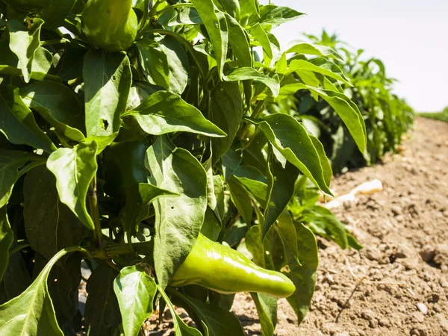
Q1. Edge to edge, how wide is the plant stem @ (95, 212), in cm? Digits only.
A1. 0.8

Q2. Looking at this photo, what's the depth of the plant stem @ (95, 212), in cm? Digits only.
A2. 70.9

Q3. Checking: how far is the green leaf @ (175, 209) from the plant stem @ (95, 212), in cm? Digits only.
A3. 6.8

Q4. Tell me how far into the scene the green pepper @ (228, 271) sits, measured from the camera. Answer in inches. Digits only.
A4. 30.5

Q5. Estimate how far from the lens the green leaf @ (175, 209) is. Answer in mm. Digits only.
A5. 696

